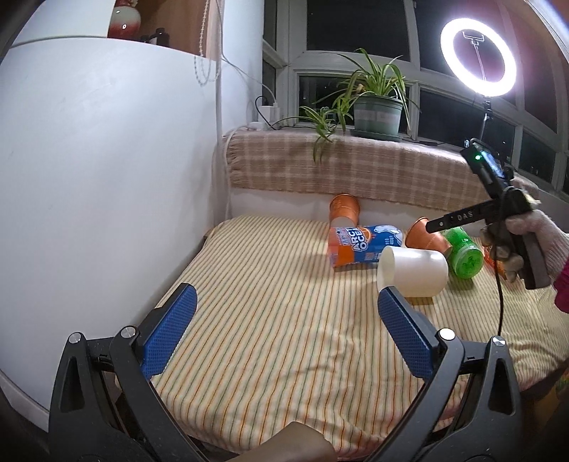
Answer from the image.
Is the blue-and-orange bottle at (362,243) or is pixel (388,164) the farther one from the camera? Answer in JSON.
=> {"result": "pixel (388,164)"}
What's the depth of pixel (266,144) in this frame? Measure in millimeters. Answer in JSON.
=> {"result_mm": 465}
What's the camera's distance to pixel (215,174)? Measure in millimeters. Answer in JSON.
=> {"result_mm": 499}
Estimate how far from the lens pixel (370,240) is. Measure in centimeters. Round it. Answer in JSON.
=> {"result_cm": 33}
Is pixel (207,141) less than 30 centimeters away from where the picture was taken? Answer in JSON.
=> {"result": false}
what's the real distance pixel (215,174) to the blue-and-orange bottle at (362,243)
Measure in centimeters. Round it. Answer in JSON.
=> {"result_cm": 37}
